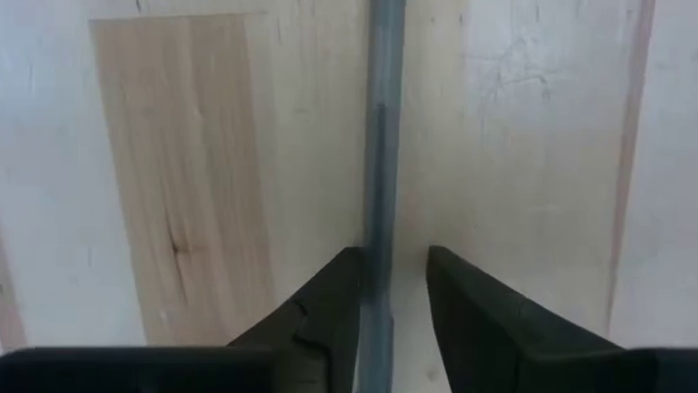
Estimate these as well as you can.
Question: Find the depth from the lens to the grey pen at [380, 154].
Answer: 3.9 in.

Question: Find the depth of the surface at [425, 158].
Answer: 4.0 in.

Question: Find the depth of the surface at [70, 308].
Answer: 4.6 in.

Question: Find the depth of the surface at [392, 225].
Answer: 4.2 in.

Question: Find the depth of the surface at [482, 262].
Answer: 4.3 in.

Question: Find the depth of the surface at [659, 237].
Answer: 4.2 in.

